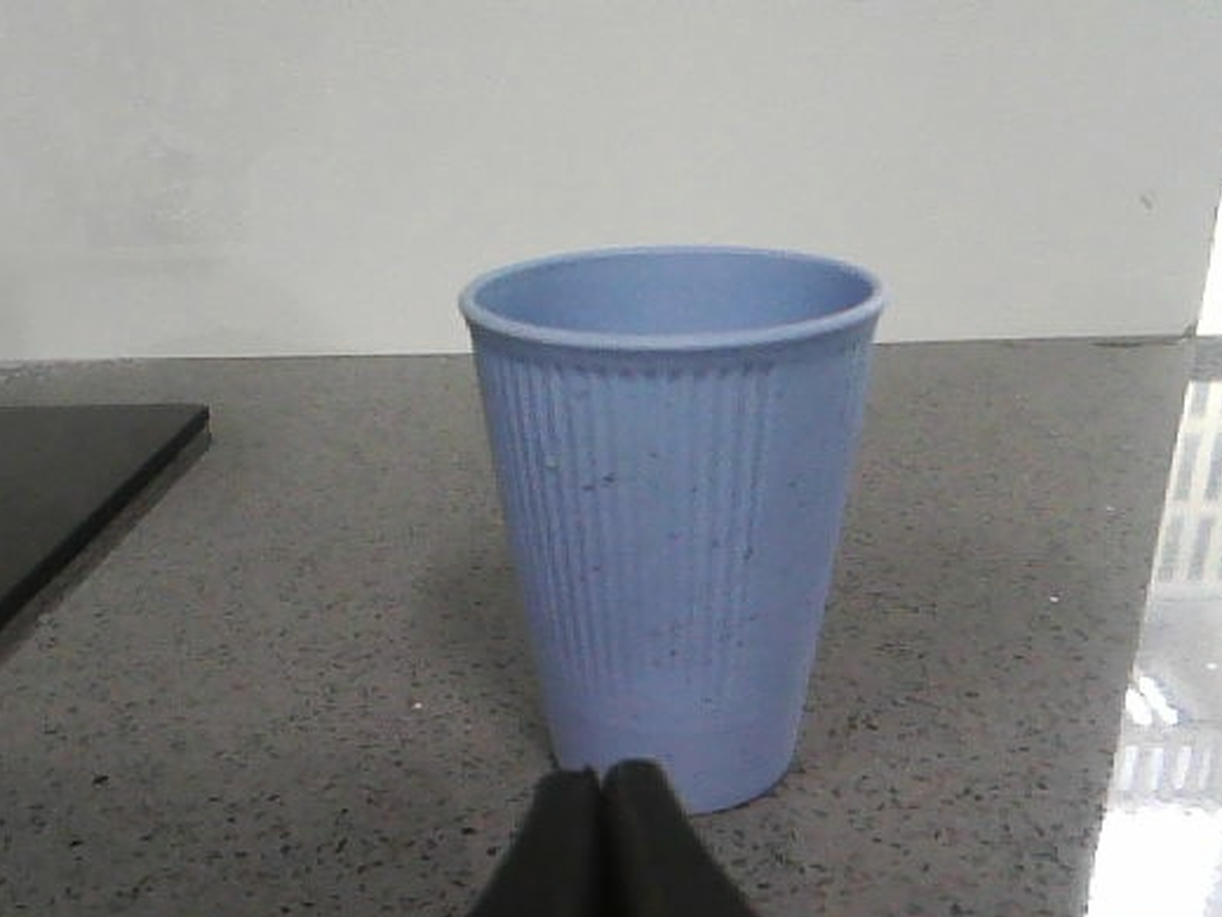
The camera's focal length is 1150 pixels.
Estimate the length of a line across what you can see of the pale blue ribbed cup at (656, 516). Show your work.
Physical size: about 6.6 cm
Edges: (499, 488), (834, 548)
Size in pixels = sqrt((834 - 499)^2 + (548 - 488)^2) = 340 px
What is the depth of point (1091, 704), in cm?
27.7
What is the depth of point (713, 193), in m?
0.53
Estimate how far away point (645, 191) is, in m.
0.53
